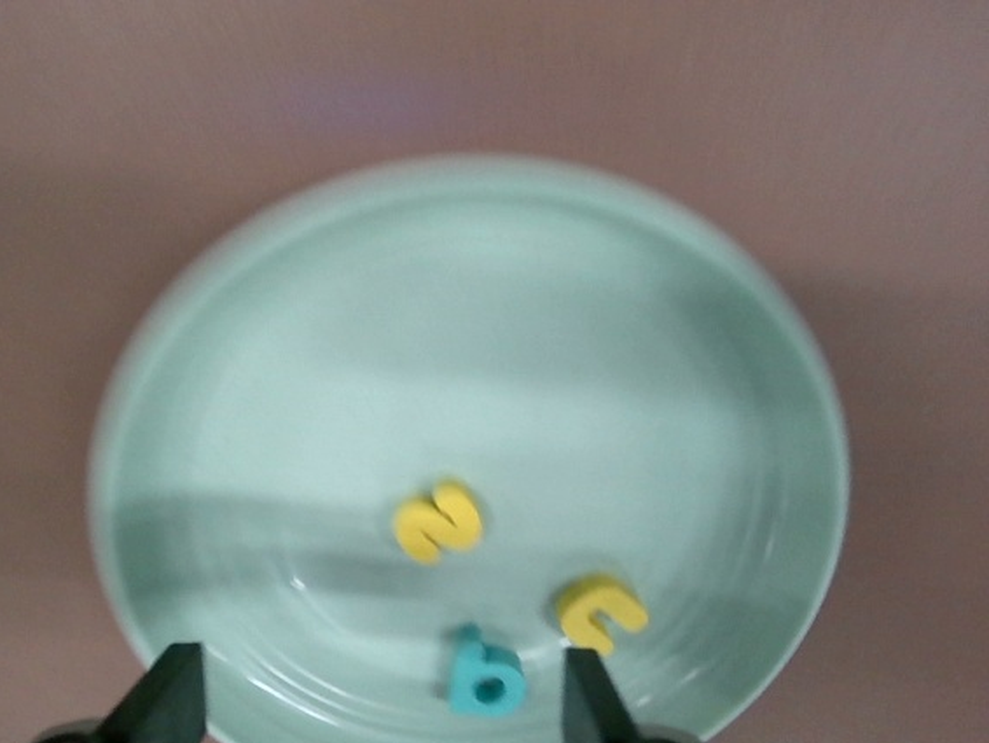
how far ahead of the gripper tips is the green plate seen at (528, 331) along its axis 0.027m
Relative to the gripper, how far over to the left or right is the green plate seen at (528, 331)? right: 0.036m
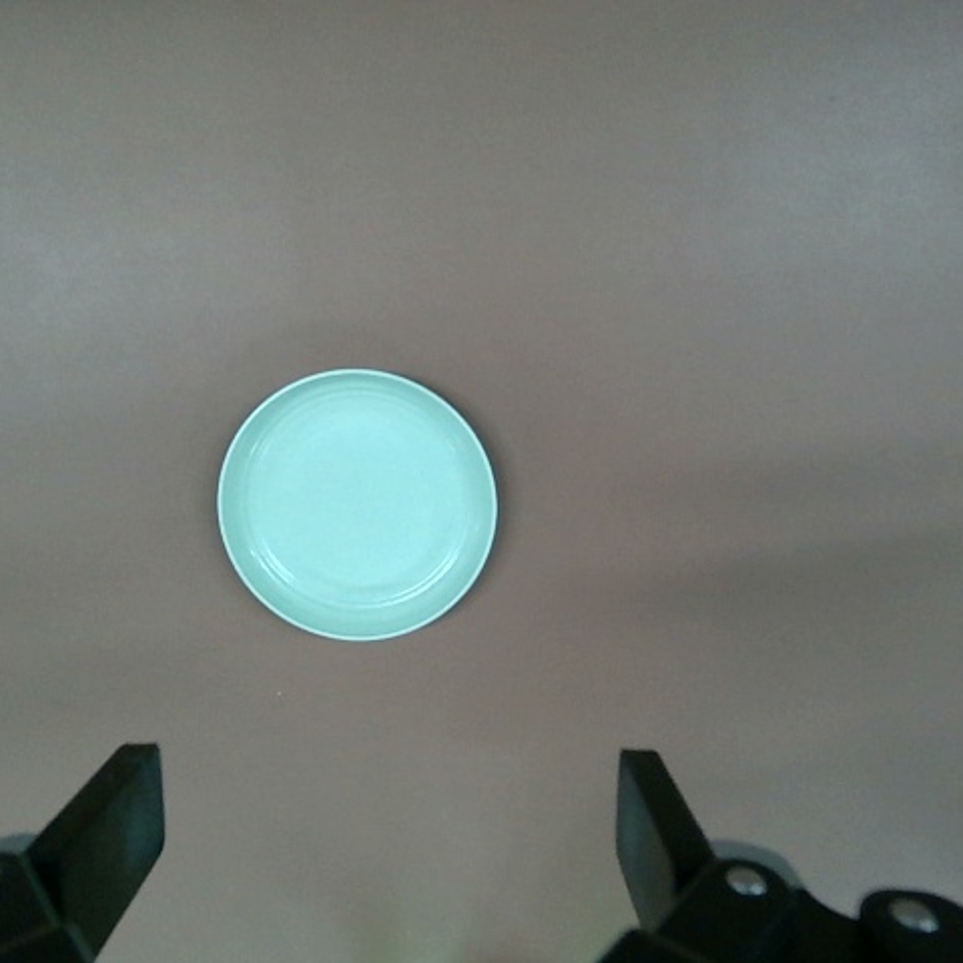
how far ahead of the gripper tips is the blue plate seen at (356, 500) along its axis 0.414m
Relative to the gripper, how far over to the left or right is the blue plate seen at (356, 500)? left: 0.053m
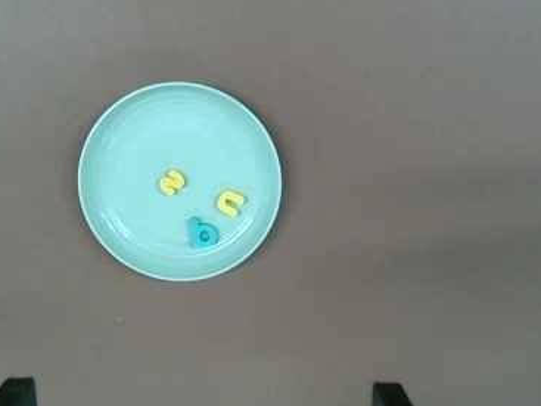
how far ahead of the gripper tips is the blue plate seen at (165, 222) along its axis 0.424m
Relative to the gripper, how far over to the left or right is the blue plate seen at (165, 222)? left: 0.068m
